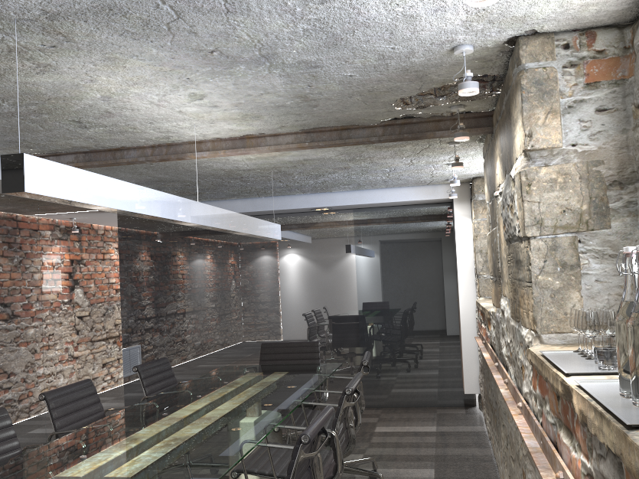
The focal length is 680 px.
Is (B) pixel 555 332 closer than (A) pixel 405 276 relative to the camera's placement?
Yes

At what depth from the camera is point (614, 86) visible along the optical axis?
91.5 inches

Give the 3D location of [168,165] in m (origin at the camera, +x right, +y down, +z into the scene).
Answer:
(-1.03, -0.51, 4.64)

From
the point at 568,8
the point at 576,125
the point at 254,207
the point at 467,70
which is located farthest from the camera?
the point at 254,207

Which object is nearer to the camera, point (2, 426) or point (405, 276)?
point (2, 426)

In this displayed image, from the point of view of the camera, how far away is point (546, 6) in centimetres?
214

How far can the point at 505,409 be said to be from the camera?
366 cm

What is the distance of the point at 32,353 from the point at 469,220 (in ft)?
13.3

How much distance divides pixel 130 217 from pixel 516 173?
5.62 meters

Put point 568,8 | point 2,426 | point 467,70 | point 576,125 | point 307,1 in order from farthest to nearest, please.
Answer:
point 2,426, point 467,70, point 576,125, point 568,8, point 307,1

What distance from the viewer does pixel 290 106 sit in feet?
10.5

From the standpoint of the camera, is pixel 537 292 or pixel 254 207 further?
pixel 254 207

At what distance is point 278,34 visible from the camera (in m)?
2.25

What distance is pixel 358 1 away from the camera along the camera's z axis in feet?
6.64

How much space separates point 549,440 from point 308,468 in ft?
3.38

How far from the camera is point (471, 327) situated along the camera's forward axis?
20.6ft

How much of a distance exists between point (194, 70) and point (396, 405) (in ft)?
16.1

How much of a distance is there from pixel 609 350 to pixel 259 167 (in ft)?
11.5

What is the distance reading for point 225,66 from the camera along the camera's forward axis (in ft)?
8.39

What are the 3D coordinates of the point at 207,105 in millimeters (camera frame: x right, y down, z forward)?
(-517, -613, 3116)

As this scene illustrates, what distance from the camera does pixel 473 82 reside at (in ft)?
8.10

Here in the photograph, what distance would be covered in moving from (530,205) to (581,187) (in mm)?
173

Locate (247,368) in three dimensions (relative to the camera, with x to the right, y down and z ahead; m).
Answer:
(-0.52, 0.93, 4.85)
